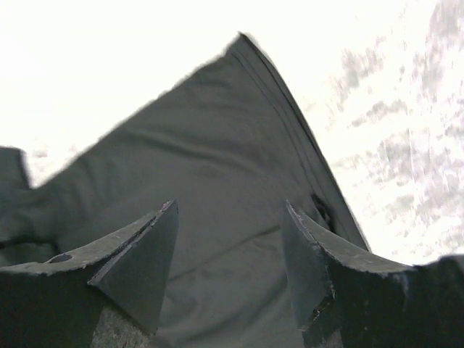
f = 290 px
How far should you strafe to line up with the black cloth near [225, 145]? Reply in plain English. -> 0.3 in to the left, more or less.
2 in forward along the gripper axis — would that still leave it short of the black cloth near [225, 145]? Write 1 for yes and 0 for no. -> 1
